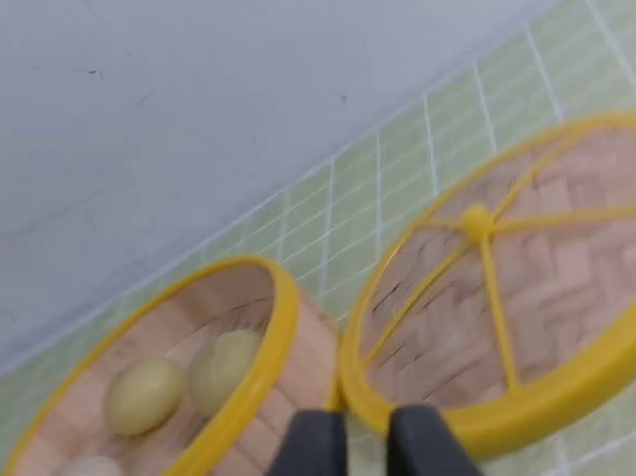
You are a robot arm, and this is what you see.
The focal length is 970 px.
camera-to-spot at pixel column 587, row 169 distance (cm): 49.4
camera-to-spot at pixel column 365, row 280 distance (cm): 62.7
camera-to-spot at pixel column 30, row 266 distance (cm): 87.4
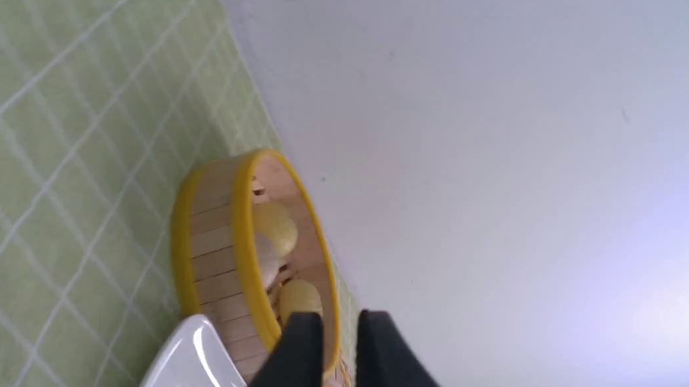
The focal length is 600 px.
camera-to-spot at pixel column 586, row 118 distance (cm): 76.1
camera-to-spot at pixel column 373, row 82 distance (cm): 75.4
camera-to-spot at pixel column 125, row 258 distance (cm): 40.4
